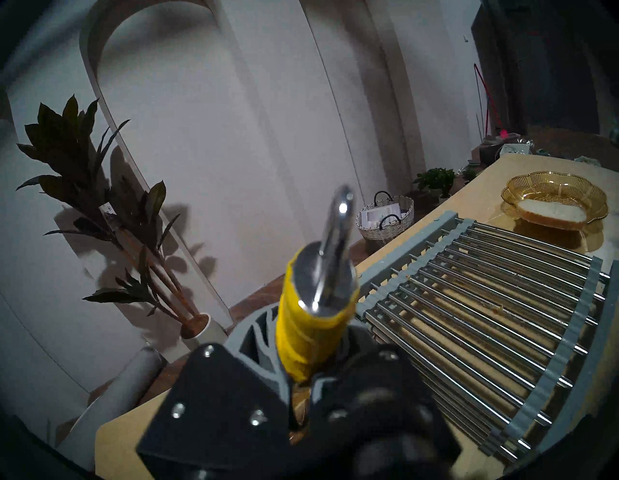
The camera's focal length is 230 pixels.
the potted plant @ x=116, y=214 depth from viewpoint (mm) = 1009
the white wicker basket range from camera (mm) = 1390
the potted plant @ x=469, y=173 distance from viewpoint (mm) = 1837
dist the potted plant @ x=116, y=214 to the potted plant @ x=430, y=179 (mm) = 2163
